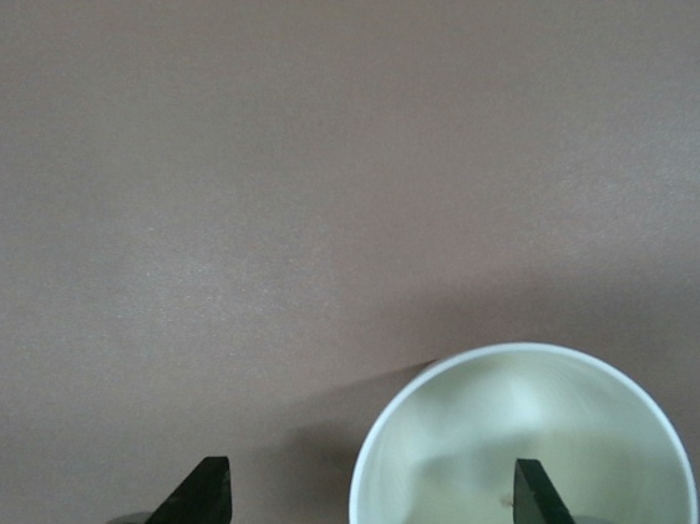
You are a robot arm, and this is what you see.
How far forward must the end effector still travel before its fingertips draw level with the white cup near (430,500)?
about 1.6cm
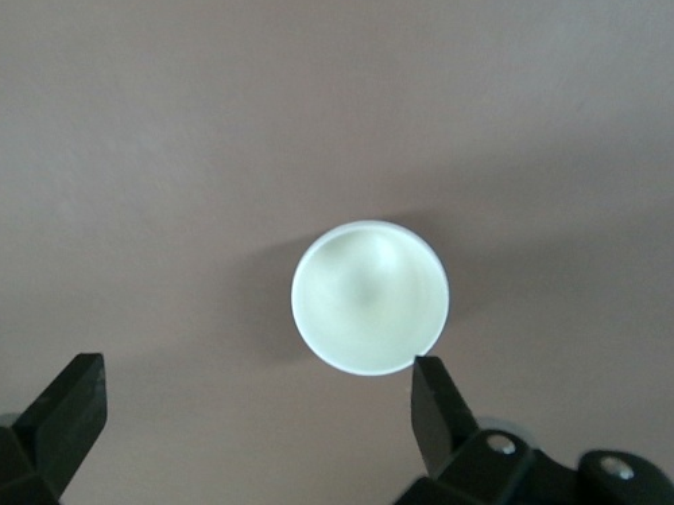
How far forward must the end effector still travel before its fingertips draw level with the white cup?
about 16.9cm
